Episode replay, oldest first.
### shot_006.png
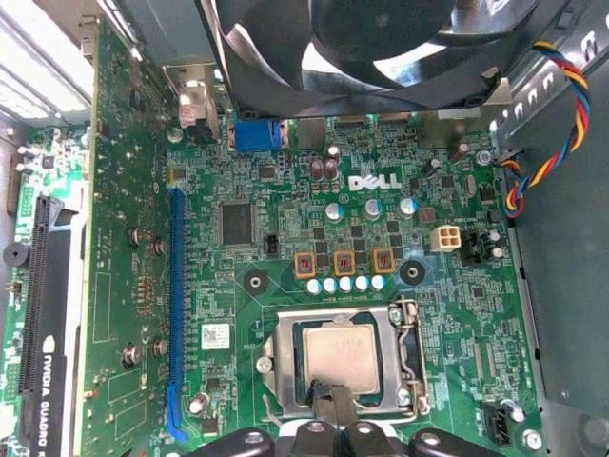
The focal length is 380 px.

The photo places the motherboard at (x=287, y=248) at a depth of 18.5 cm.
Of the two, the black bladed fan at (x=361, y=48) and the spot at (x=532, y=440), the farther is the spot at (x=532, y=440).
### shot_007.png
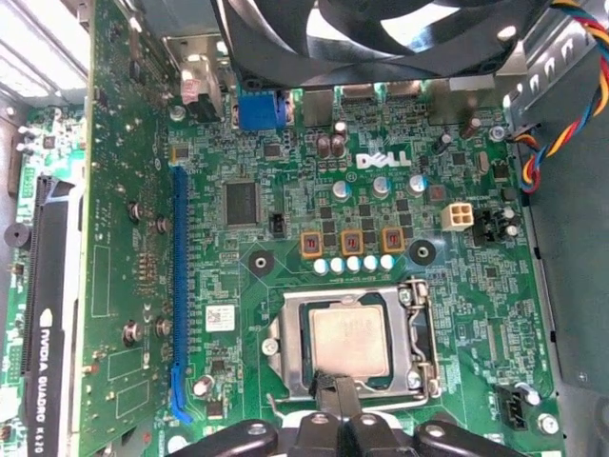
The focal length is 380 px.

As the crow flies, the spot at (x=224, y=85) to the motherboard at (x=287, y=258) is 9.2 cm.
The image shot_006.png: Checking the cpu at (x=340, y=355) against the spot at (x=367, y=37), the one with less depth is the spot at (x=367, y=37).
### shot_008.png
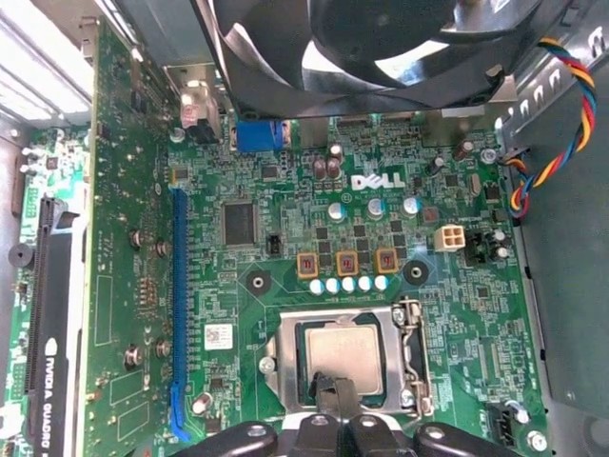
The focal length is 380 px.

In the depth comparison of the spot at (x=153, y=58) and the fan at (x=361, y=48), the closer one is the fan at (x=361, y=48).
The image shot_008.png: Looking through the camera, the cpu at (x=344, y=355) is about 16.7 cm away.
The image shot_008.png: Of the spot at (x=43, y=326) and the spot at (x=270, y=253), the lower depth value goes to the spot at (x=43, y=326).
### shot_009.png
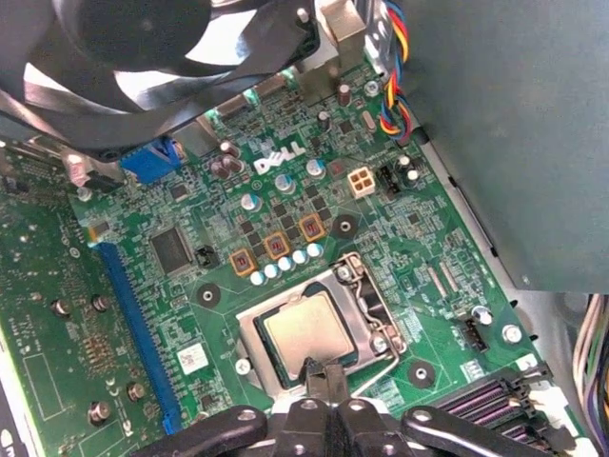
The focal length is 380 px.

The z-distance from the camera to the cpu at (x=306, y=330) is 17.2 cm.
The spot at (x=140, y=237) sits 19.5 cm from the camera.
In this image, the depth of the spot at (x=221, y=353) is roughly 18.2 cm.
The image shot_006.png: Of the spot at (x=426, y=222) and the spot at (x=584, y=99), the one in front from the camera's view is the spot at (x=584, y=99).
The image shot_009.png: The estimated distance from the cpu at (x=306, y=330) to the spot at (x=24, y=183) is 13.7 cm.
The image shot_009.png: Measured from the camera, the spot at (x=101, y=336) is 15.7 cm away.
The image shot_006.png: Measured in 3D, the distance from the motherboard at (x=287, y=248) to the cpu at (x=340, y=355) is 5.6 cm.
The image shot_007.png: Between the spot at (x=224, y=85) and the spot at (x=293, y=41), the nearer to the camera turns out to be the spot at (x=293, y=41).
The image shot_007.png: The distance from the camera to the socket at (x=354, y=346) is 16.2 cm.
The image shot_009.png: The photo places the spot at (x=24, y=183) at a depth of 15.8 cm.
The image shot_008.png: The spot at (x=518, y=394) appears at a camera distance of 16.8 cm.
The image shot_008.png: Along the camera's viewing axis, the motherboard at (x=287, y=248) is 18.4 cm out.
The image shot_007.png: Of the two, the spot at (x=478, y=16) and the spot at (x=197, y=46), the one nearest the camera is the spot at (x=478, y=16).
